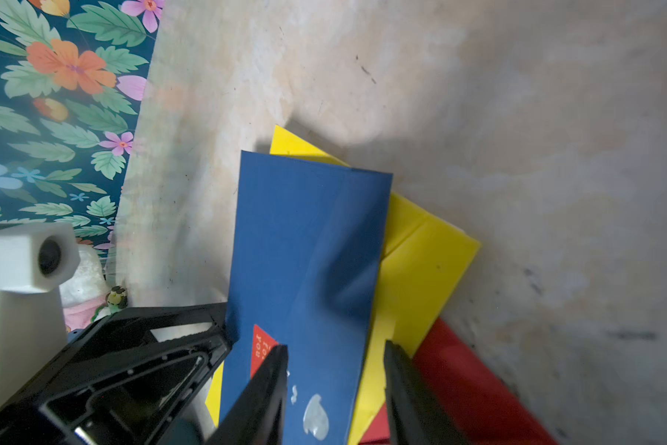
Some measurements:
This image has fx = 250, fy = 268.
Query: Up-down offset from the TCP line to the yellow envelope, per the wrist camera, in inches? Answer in a sentence.
Result: In the gripper frame, the vertical correction needed to align with the yellow envelope is 1.7 in up.
Query: If the gripper were to line up with the yellow envelope, would it shift left or right? Answer in a sentence.
Result: Relative to the end effector, the yellow envelope falls on the right.
Query: Approach-axis distance from fingertips to the yellow envelope, please. [inches] Answer in a sentence.
Result: Only counting the approach direction, the yellow envelope is forward of the fingertip plane by 0.2 in.
